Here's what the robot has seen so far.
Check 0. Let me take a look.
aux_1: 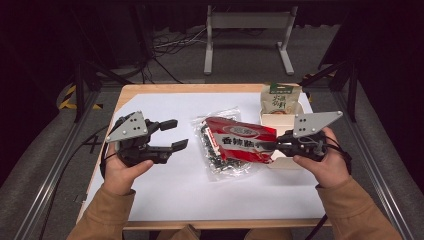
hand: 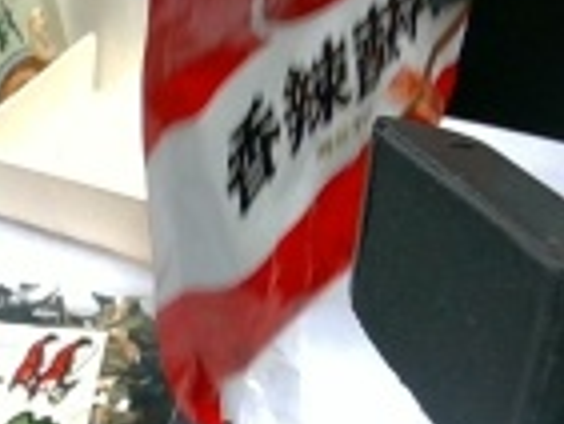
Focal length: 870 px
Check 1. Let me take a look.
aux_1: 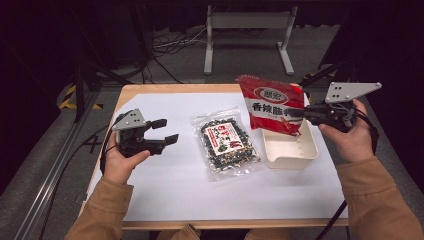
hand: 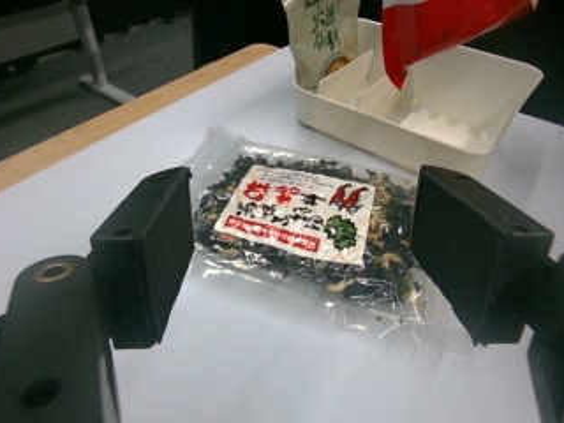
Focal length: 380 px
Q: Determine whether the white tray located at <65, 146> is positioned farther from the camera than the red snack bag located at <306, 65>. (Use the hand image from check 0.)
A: yes
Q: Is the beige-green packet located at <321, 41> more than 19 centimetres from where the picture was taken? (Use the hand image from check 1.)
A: yes
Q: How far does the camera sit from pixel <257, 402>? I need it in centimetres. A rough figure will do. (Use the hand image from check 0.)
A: 37 centimetres
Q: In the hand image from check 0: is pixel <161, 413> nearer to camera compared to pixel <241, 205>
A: no
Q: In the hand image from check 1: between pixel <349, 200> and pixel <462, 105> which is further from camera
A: pixel <462, 105>
